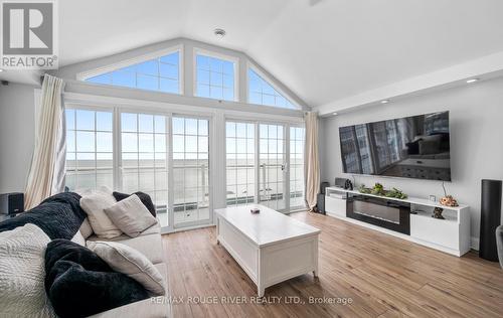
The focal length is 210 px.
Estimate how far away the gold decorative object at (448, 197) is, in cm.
279.5
